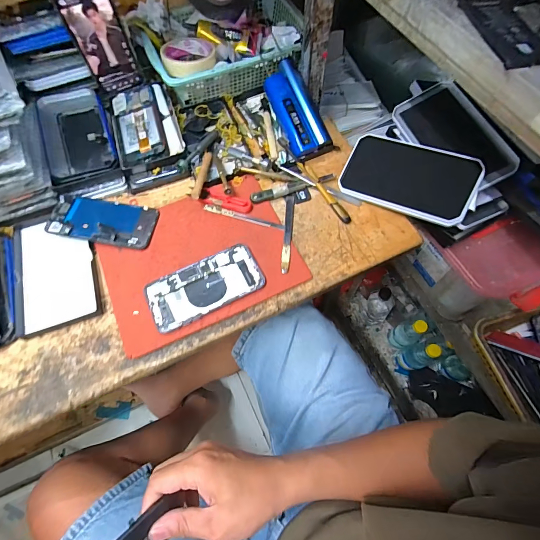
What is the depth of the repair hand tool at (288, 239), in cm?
47.8
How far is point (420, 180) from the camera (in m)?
0.465
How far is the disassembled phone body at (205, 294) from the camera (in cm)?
44.7
